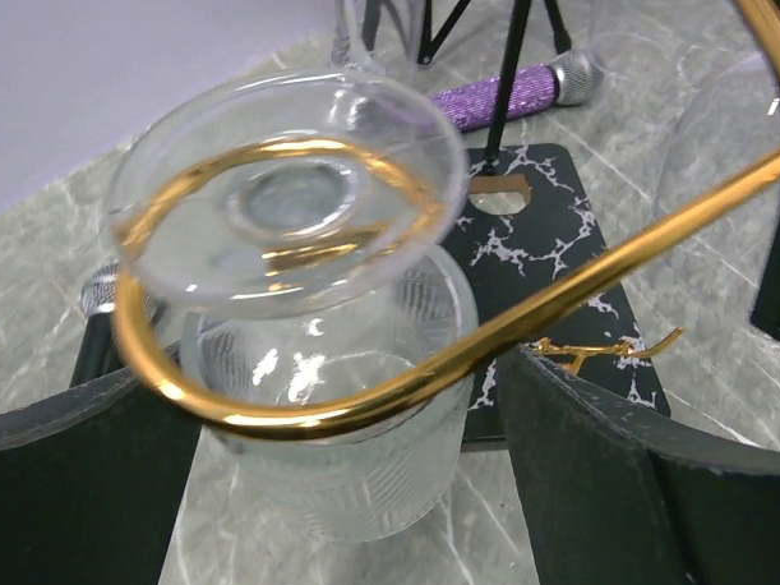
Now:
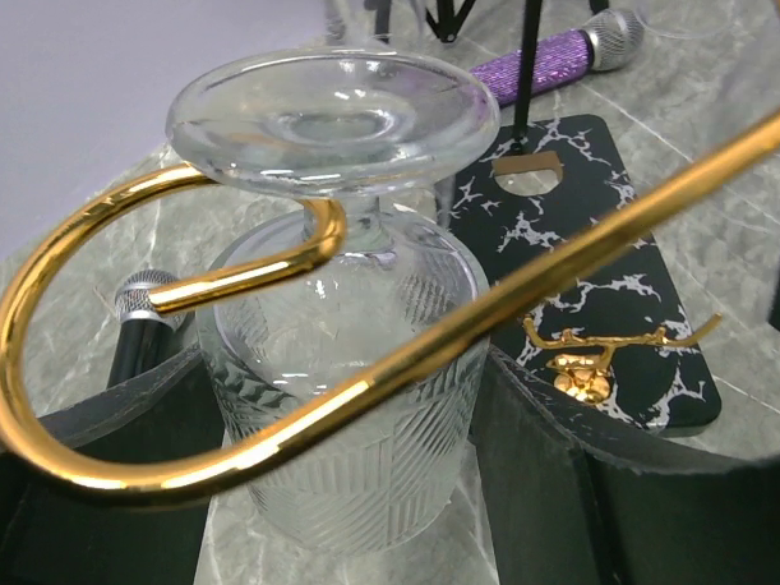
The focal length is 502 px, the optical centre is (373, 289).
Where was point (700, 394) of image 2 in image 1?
[652, 403]
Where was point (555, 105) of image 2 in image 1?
[523, 132]
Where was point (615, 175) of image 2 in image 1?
[578, 201]
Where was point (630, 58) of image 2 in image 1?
[590, 95]
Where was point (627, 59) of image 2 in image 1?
[588, 96]
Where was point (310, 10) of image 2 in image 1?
[289, 19]
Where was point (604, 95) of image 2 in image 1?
[566, 127]
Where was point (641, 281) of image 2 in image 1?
[601, 299]
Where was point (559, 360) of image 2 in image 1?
hidden
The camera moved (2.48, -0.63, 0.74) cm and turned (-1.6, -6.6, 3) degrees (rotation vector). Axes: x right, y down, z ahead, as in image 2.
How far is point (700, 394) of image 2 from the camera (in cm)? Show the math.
Match in image 1: (652, 403)
Lens distortion: small
Corrected for the turn = (652, 403) rotated by (1.6, 6.6, -3) degrees = (737, 379)
Parallax in x = 737 - 700 = 37 px
Pixels from centre = 737 - 373 = 364 px
Depth = (focal length × move right - pixels from centre × move ahead) / parallax = (502 × 2.48 - 364 × 0.74) / 37 = (1244.96 - 269.36) / 37 = 975.6 / 37 = 26.4 cm
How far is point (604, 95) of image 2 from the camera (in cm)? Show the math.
Match in image 1: (566, 127)
Lens distortion: small
Corrected for the turn = (566, 127) rotated by (1.6, 6.6, -3) degrees = (628, 90)
Parallax in x = 628 - 604 = 24 px
Pixels from centre = 628 - 373 = 255 px
Depth = (focal length × move right - pixels from centre × move ahead) / parallax = (502 × 2.48 - 255 × 0.74) / 24 = (1244.96 - 188.7) / 24 = 1056.26 / 24 = 44.0 cm
